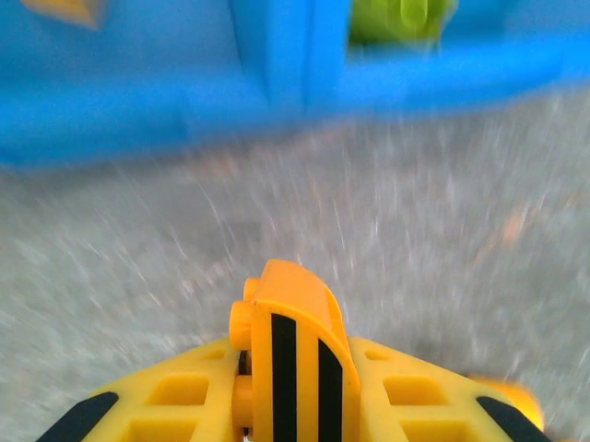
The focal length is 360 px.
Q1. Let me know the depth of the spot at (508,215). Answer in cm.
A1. It's 20.4 cm away.

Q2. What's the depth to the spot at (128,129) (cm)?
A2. The depth is 13.0 cm.

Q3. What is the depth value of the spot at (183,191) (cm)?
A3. Roughly 17.5 cm.

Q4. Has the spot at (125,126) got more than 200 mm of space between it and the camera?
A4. No.

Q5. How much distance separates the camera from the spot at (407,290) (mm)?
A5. Its depth is about 191 mm.

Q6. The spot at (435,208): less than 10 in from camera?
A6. Yes.

